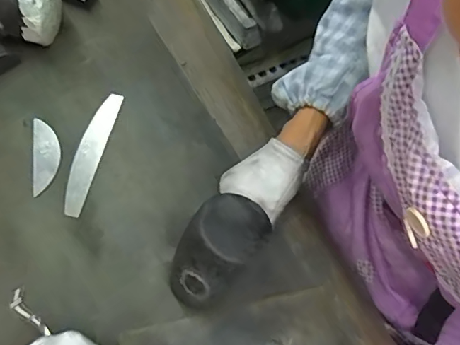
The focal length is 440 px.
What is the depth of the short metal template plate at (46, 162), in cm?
50.7
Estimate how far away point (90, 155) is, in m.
0.505
